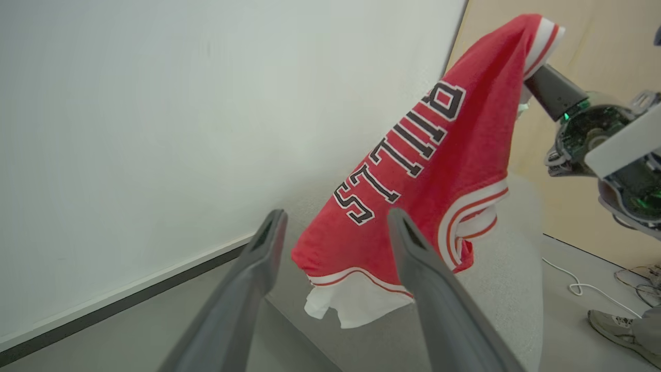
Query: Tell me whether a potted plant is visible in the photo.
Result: No, there is no potted plant in view.
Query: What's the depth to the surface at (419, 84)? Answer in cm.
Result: 137.0 cm
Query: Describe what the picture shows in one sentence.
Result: A red garment with white trim and black lettering outlined in white hangs from a robotic gripper on the right, with another gripper's two dark fingers in the foreground and a pale wall behind.
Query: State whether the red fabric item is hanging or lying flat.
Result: Hanging from a gripper
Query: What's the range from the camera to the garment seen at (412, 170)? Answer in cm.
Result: 20.8 cm
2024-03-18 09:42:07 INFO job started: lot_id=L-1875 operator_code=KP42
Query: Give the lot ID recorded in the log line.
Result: L-1875
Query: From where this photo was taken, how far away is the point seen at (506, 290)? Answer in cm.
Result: 42.3 cm
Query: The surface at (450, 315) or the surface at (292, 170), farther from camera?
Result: the surface at (292, 170)
